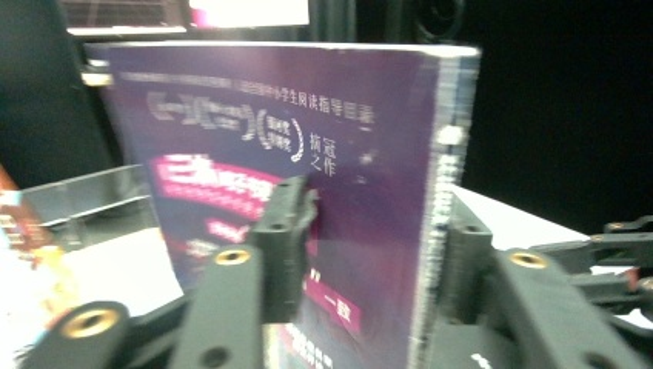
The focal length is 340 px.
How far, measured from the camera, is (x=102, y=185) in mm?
352

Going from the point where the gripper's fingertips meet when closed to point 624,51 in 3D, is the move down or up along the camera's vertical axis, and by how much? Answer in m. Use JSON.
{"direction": "up", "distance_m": 0.389}

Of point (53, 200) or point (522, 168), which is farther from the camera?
point (522, 168)

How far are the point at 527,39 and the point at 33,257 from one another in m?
1.418

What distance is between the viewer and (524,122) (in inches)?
48.81

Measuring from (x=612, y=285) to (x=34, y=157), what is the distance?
197.1 cm

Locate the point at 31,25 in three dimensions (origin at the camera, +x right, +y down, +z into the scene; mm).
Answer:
(-1084, -587, 1221)

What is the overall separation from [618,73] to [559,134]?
9.36 inches

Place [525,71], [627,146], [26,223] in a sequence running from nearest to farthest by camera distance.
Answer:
[26,223], [627,146], [525,71]

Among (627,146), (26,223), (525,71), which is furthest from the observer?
(525,71)

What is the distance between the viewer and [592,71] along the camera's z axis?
1.020 metres

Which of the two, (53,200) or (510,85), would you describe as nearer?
(53,200)

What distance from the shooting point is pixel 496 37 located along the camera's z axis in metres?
1.254

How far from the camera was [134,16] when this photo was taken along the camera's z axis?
1495 mm

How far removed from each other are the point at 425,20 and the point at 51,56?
151.3 cm

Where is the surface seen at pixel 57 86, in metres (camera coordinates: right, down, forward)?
(-1.066, -0.389, 1.312)

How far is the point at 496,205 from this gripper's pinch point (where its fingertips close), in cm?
48.7

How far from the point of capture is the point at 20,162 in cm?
150.5

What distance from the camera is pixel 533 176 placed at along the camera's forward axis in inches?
49.88

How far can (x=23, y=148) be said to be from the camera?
1470 millimetres

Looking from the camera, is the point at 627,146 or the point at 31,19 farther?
the point at 31,19

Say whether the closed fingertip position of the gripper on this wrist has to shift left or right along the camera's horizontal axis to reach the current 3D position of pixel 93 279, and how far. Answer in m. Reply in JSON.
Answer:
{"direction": "left", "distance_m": 0.277}

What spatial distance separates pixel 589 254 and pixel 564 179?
1163 mm

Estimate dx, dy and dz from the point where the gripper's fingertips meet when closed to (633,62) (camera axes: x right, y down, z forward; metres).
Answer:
(0.854, -0.354, 0.823)

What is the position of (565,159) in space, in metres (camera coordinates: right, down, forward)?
(0.830, -0.090, 1.152)

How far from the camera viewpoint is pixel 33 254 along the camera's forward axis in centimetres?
30.1

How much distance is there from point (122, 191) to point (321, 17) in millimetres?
2268
